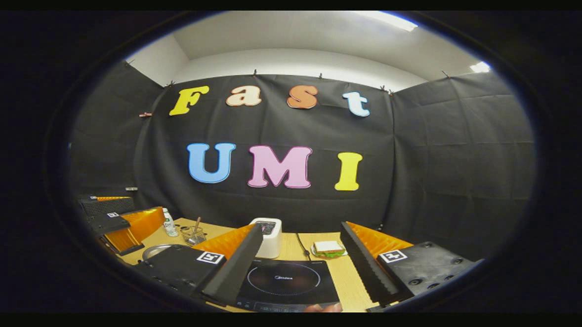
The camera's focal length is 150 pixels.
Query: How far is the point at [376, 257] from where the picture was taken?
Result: That's 6.2 cm.
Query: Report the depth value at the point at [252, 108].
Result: 90.1 cm or so.
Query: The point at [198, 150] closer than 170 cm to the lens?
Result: yes
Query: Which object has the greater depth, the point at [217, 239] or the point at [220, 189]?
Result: The point at [220, 189].
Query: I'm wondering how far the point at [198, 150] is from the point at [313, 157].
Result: Estimated: 73.0 cm.
